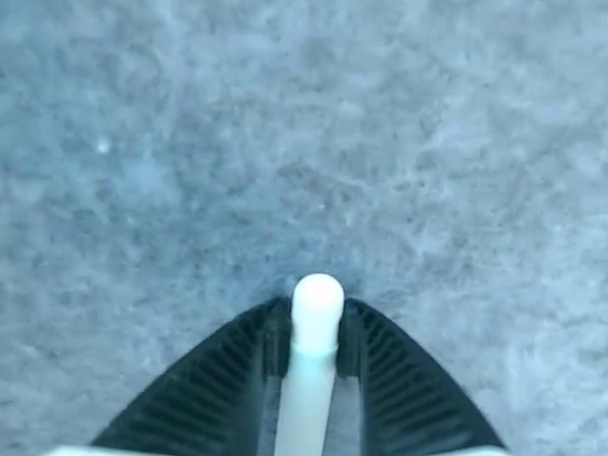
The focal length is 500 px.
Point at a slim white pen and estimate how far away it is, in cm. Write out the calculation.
Pixel: (318, 292)
Edges: (286, 375), (333, 381)
Apparent size = √((333 − 286)² + (381 − 375)²) = 47 px
Actual size ≈ 1.1 cm
Depth = focal length × actual size / apparent size = 500 × 1.1 / 47 = 11.7 cm
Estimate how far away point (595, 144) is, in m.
0.100
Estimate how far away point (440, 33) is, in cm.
9.3
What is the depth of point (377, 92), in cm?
9.7
